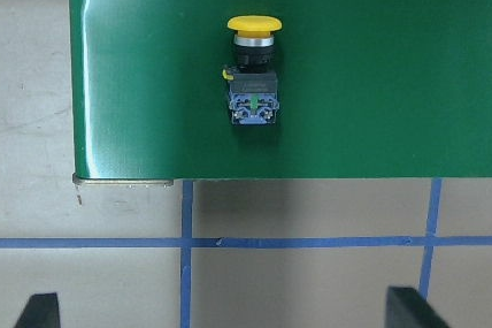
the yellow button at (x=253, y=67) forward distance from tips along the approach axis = 25 centimetres
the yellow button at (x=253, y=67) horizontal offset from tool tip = right: 4 centimetres
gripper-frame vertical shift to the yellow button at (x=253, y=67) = up: 6 centimetres
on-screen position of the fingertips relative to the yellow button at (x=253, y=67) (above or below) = below
